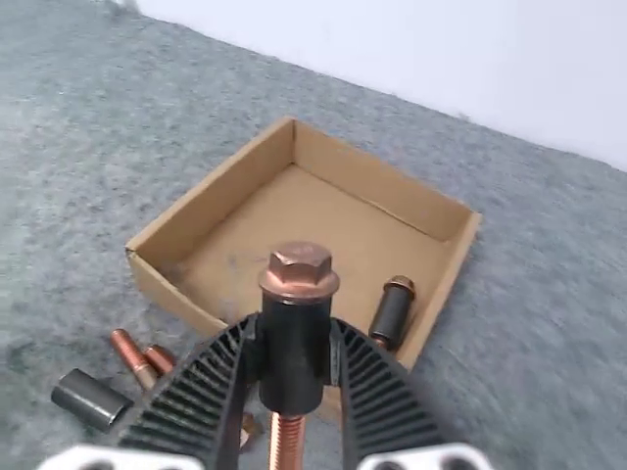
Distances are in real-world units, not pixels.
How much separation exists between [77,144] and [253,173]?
13.8cm

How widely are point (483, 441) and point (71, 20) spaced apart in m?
0.49

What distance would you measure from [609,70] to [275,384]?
1.165ft

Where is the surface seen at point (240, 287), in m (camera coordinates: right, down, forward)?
(-0.051, 0.032, 0.274)

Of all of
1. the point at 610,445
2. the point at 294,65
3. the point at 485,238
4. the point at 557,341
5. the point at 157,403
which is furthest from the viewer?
the point at 294,65

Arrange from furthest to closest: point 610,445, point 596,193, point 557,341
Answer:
point 596,193 → point 557,341 → point 610,445

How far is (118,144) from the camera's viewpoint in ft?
1.09

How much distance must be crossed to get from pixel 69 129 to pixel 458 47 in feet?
1.03

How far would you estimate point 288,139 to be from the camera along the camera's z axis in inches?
12.45

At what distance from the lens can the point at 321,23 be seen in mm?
392

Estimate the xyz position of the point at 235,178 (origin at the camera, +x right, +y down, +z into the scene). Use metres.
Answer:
(-0.057, -0.037, 0.287)

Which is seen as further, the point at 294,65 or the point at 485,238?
the point at 294,65

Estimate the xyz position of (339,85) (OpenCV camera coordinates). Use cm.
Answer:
(1.5, -13.9, 40.8)

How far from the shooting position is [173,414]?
85mm

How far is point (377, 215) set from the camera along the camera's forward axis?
31.5cm

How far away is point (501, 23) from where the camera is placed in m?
0.34

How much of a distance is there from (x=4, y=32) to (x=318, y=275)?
0.46m

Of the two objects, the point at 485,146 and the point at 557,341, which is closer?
the point at 557,341

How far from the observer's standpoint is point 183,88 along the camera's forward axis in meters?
0.38

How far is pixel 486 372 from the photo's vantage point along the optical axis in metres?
0.26

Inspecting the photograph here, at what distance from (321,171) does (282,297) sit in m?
0.23

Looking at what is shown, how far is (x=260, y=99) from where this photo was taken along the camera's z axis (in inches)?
15.12

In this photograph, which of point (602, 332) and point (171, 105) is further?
point (171, 105)
